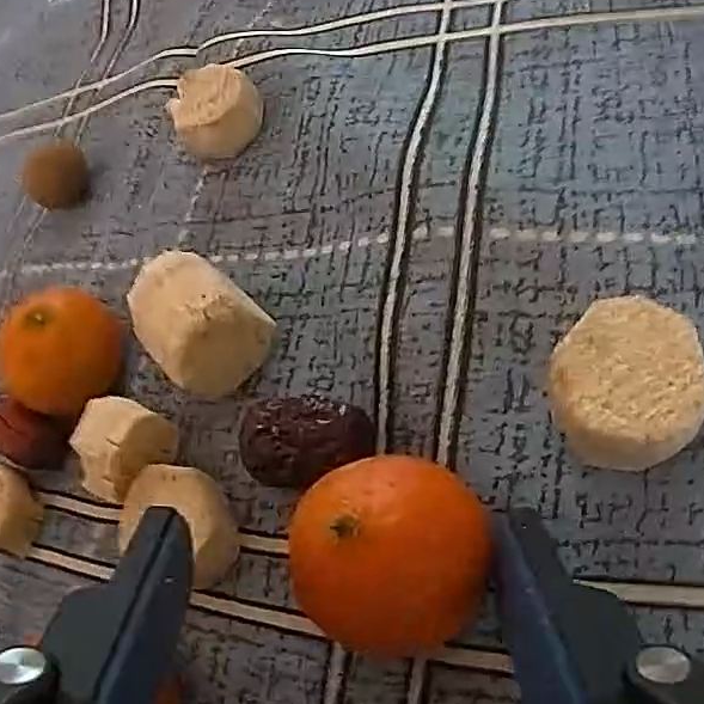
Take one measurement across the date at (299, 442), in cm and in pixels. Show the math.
True span: about 2.6 cm
Opposite edges: (238, 446), (375, 439)
Span in pixels = sqrt((375 - 238)^2 + (446 - 439)^2) = 137 px
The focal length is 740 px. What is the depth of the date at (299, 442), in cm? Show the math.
Distance = focal length * true span / span in pixels = 740 * 2.6 / 137 = 14.0 cm
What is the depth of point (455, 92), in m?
0.181
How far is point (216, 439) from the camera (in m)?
0.164
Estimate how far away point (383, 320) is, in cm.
15.7
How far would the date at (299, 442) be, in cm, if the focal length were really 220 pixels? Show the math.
Distance = focal length * true span / span in pixels = 220 * 2.6 / 137 = 4.2 cm
